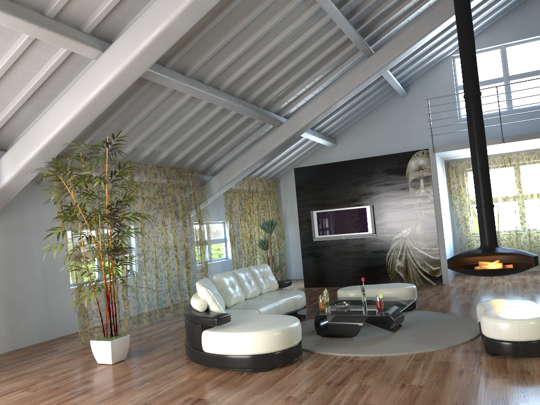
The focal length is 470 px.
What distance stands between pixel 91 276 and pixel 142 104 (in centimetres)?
519

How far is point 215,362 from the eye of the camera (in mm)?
4503

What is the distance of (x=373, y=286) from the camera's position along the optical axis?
22.3 ft

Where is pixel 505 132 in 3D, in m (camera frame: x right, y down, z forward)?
(4.99, -1.49, 10.02)

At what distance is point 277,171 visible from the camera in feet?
38.8

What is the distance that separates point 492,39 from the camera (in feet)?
33.3

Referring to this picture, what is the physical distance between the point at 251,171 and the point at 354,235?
2494 millimetres

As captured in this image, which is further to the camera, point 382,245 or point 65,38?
point 382,245

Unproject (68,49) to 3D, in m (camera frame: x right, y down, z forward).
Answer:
(-1.94, -1.48, 4.55)

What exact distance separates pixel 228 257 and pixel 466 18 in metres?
7.28

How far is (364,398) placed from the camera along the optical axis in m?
3.49

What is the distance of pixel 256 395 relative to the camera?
12.3ft

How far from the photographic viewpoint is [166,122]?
719cm

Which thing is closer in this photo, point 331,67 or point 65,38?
point 65,38

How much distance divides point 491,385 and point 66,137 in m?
4.75

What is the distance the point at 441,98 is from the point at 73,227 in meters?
10.9

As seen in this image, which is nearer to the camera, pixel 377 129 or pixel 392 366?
pixel 392 366

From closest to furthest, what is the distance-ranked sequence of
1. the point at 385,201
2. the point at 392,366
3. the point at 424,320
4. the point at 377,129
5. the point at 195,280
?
the point at 392,366 < the point at 424,320 < the point at 385,201 < the point at 377,129 < the point at 195,280

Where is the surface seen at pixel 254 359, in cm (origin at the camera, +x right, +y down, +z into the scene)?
(-14, 144, 435)

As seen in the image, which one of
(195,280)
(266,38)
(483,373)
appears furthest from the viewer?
(195,280)

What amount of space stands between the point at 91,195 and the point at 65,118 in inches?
33.9

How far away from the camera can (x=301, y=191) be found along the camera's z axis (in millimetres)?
10248

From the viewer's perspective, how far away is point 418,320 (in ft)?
19.5
